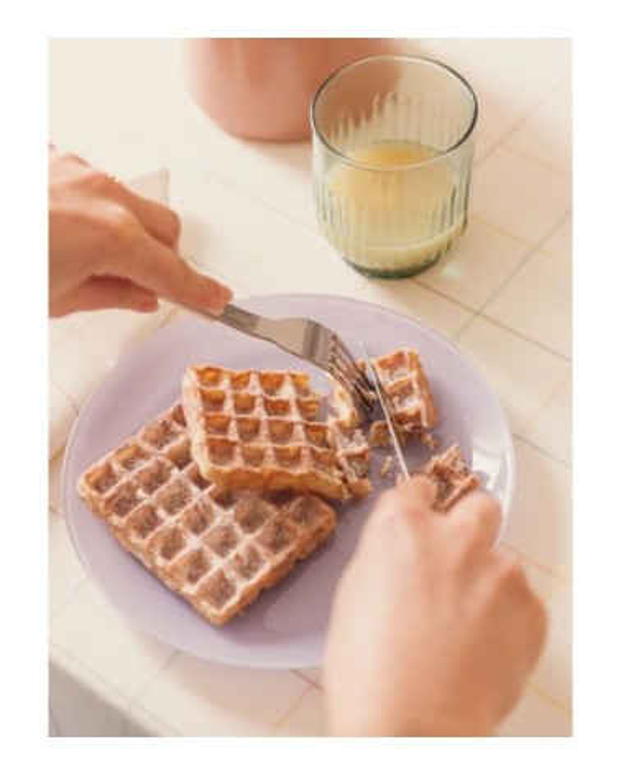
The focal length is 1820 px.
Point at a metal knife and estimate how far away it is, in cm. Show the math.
Location: (385, 411)
Opposite edges: (360, 342), (408, 478)
Apparent size = √((408 − 360)² + (478 − 342)²) = 144 px
Actual size ≈ 6.5 cm
Depth = focal length × actual size ÷ apparent size = 1820 × 6.5 ÷ 144 = 82.2 cm
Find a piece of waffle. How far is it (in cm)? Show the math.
Location: (199, 519)
Opposite edges: (91, 467), (291, 568)
Apparent size = √((291 − 91)² + (568 − 467)²) = 224 px
Actual size ≈ 9.8 cm
Depth = focal length × actual size ÷ apparent size = 1820 × 9.8 ÷ 224 = 79.6 cm
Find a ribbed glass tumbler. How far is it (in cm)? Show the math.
Location: (393, 161)
Opposite edges: (386, 276), (400, 55)
Apparent size = √((400 − 386)² + (276 − 55)²) = 221 px
Actual size ≈ 10.9 cm
Depth = focal length × actual size ÷ apparent size = 1820 × 10.9 ÷ 221 = 89.8 cm
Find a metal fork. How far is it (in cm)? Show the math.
Location: (304, 347)
Opposite edges: (181, 304), (373, 388)
Apparent size = √((373 − 181)² + (388 − 304)²) = 210 px
Actual size ≈ 9.6 cm
Depth = focal length × actual size ÷ apparent size = 1820 × 9.6 ÷ 210 = 83.2 cm
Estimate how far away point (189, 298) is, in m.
0.76
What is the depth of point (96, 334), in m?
0.87
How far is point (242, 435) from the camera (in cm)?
82.2
